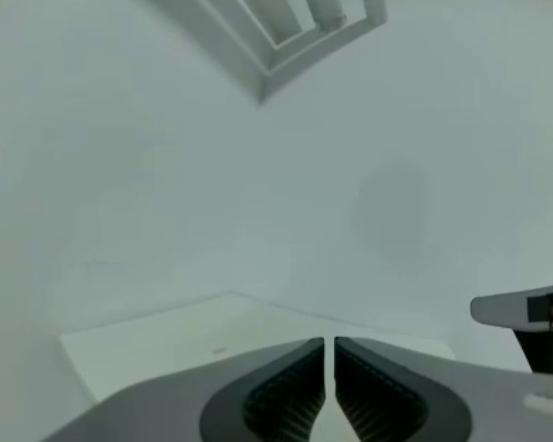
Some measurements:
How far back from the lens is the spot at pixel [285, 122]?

roughly 86.1 centimeters

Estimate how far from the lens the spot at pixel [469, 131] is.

roughly 49.7 centimeters

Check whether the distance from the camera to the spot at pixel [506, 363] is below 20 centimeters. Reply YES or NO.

NO

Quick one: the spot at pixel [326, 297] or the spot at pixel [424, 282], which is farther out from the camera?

the spot at pixel [326, 297]

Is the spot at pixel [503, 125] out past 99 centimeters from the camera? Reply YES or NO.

NO

